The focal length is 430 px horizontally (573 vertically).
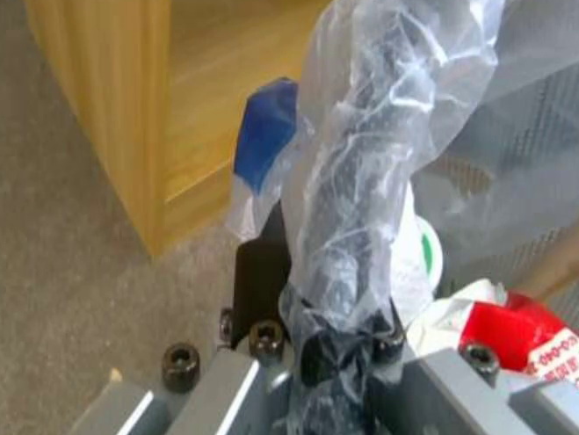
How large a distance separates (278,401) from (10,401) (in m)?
0.461

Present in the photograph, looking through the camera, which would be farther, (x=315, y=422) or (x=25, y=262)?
(x=25, y=262)

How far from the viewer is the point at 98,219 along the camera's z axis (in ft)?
1.811

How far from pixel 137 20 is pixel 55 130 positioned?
0.305 meters

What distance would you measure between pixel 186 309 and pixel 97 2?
0.281 m

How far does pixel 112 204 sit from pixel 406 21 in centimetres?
52.9

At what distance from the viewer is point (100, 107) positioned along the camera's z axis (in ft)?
1.690

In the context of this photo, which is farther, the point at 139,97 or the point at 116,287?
the point at 116,287

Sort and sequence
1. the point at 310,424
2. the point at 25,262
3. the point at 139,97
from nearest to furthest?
the point at 310,424 < the point at 139,97 < the point at 25,262

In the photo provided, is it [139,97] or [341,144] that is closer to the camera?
[341,144]

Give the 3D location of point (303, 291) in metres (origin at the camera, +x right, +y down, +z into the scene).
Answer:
(0.003, 0.015, 0.114)

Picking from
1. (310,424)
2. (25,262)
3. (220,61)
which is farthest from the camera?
(220,61)

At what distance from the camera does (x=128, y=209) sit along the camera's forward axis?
1.817 feet

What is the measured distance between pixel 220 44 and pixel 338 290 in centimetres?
56.5

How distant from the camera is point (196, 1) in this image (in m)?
0.651

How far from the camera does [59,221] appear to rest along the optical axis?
1.757 feet

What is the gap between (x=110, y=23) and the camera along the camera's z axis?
0.417m

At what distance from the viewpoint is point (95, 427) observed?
0.256 ft

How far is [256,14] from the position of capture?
680mm

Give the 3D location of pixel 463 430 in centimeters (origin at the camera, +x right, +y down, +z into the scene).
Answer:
(3.1, 2.9, 7.9)

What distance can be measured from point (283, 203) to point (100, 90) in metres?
0.440

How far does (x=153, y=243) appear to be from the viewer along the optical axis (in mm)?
528

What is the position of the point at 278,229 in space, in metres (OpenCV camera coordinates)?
(-0.004, 0.003, 0.137)
